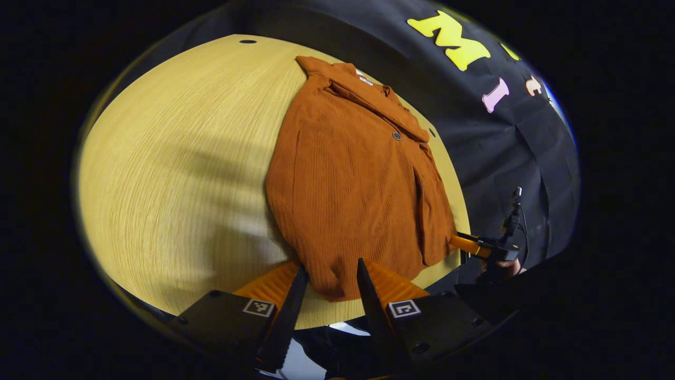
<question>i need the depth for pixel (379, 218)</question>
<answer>0.205 metres</answer>
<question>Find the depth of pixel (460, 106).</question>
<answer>0.550 metres</answer>
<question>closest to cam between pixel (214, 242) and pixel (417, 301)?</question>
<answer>Pixel (417, 301)</answer>
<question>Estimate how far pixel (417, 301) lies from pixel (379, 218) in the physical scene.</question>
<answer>0.144 metres</answer>
